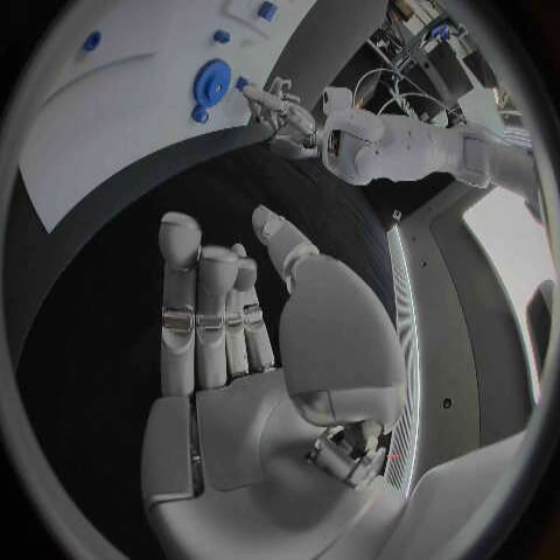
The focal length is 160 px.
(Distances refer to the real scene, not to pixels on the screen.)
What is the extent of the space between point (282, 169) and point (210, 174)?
59.9cm

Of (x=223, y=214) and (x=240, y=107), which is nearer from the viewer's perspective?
(x=240, y=107)

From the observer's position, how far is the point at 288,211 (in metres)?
1.035

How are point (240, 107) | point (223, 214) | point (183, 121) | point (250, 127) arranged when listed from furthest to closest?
point (223, 214), point (250, 127), point (240, 107), point (183, 121)

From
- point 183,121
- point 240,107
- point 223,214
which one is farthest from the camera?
point 223,214

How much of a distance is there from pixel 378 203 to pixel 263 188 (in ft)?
7.857

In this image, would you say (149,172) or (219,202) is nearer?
(149,172)

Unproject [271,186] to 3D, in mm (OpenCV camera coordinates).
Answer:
(-24, -511, 1011)

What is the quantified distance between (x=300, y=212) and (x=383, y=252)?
1634 mm

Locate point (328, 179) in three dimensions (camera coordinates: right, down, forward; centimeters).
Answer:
(58.9, -88.2, 154.4)

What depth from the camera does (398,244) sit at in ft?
6.946

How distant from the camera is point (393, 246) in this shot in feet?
7.133

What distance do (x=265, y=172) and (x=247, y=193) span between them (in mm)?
251

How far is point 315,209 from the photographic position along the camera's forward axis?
1.223 meters

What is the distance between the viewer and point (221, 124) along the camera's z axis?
227 mm

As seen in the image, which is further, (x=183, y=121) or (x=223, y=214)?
(x=223, y=214)

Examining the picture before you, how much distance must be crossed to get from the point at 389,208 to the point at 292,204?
2330mm

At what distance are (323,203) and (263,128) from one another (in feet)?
3.533

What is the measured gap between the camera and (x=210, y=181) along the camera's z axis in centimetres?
76.8

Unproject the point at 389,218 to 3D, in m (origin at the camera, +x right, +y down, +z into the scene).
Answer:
(2.090, -0.887, 2.363)

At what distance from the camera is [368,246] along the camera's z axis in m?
1.650

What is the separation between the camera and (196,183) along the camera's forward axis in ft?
2.360

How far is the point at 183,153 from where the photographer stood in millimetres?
214
